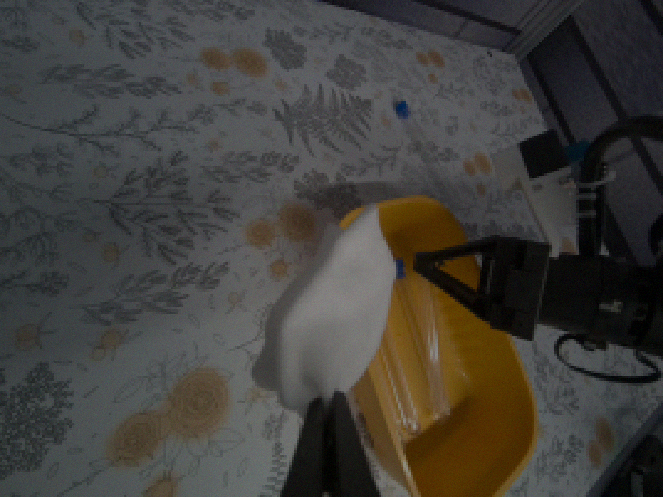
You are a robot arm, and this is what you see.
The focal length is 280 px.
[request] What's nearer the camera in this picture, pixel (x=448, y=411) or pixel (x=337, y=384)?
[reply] pixel (x=337, y=384)
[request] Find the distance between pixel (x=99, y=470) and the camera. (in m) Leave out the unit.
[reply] 0.179
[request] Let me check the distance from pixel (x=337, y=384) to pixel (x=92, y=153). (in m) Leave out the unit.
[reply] 0.273
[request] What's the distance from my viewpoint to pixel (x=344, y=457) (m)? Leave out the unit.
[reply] 0.068
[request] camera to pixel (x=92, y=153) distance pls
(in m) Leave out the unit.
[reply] 0.230
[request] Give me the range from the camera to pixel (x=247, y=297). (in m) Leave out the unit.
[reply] 0.250
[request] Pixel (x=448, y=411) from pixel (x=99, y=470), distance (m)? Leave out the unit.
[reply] 0.301
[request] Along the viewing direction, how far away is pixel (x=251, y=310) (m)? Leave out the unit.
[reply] 0.247
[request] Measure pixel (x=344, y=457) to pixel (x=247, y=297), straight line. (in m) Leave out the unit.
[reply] 0.198
